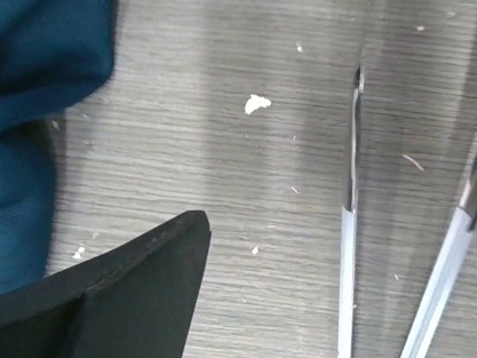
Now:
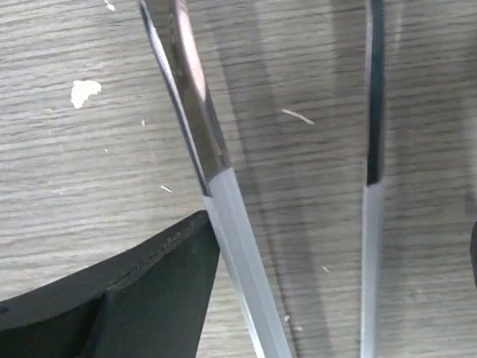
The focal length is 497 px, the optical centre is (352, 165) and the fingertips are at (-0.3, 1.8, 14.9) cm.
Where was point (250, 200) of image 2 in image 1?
[358, 214]
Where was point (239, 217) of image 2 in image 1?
[353, 228]
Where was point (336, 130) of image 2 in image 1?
[438, 179]
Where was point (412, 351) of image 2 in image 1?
[440, 352]
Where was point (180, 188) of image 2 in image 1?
[306, 192]
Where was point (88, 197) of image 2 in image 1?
[231, 181]
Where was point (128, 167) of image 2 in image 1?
[271, 167]
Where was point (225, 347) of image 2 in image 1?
[299, 318]
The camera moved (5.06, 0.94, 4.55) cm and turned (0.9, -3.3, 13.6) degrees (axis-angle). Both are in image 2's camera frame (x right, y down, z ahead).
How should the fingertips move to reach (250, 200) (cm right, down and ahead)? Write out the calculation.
Match in image 1: (358, 214)
Lens distortion: small
Without the rotation = (358, 214) rotated by (-0.9, 3.3, -13.6) degrees = (399, 216)
Shift in x = 399 - 250 = 149 px
Pixels from centre = 399 - 352 = 47 px
Depth = (focal length * move right - pixels from centre * move ahead) / shift = (497 * 5.06 - 47 * 4.55) / 149 = (2514.82 - 213.85) / 149 = 2300.97 / 149 = 15.4 cm
Right of the camera = (x - centre x) * depth / focal length = (250 - 352) * 15.4 / 497 = -3.2 cm
Down from the camera = (y - centre y) * depth / focal length = (200 - 165) * 15.4 / 497 = 1.1 cm
From the fingertips = (right, down, depth) - fingertips = (-3.2, 1.1, 15.4) - (-0.3, 1.8, 14.9) = (-2.9, -0.7, 0.5) cm
Between the fingers? maybe
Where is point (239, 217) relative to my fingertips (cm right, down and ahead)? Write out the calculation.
Match in image 1: (353, 228)
Lens distortion: small
Without the rotation = (353, 228) rotated by (-0.9, 3.3, -13.6) degrees = (397, 231)
Shift in x = 397 - 239 = 158 px
Pixels from centre = 397 - 352 = 45 px
Depth = (focal length * move right - pixels from centre * move ahead) / shift = (497 * 5.06 - 45 * 4.55) / 158 = (2514.82 - 204.75) / 158 = 2310.07 / 158 = 14.6 cm
Right of the camera = (x - centre x) * depth / focal length = (239 - 352) * 14.6 / 497 = -3.3 cm
Down from the camera = (y - centre y) * depth / focal length = (217 - 165) * 14.6 / 497 = 1.5 cm
From the fingertips = (right, down, depth) - fingertips = (-3.3, 1.5, 14.6) - (-0.3, 1.8, 14.9) = (-3.0, -0.3, -0.3) cm
Between the fingers? maybe
